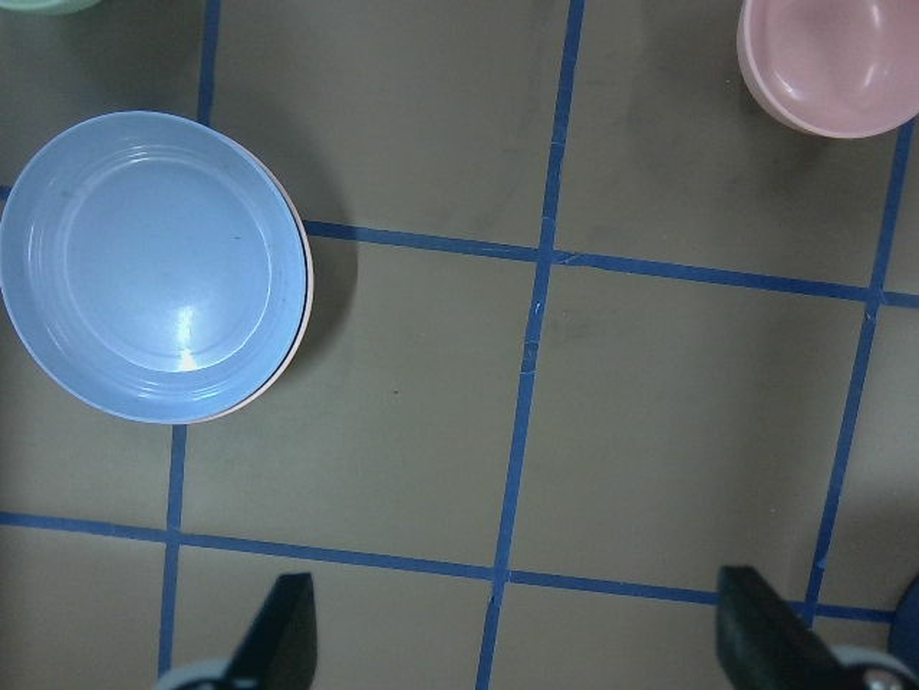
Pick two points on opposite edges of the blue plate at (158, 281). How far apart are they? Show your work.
Real size: about 20.2 cm
Edges: (155, 114), (155, 421)
Apparent size = 421 - 114 = 307 px
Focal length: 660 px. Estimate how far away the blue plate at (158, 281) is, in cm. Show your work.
Depth = focal length * real size / apparent size = 660 * 20.2 / 307 = 43.4 cm
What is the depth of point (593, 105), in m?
0.457
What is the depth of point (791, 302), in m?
0.475
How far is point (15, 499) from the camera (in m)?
0.492
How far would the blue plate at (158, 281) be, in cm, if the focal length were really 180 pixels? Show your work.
Depth = focal length * real size / apparent size = 180 * 20.2 / 307 = 11.8 cm
